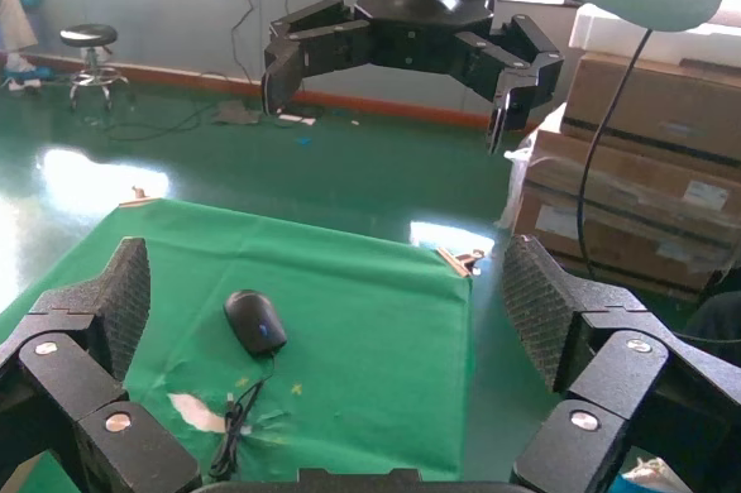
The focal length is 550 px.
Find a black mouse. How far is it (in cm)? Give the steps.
Location: (253, 317)
Endpoints: (234, 332), (276, 311)
Apparent span = sqrt((276 - 234)**2 + (332 - 311)**2) = 47 px
Real span ~ 5.9 cm
Distance from the camera = focal length * real span / apparent span = 550 * 5.9 / 47 = 69.0 cm
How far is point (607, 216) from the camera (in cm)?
185.1
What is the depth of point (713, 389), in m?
0.095
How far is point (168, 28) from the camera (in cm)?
325.8
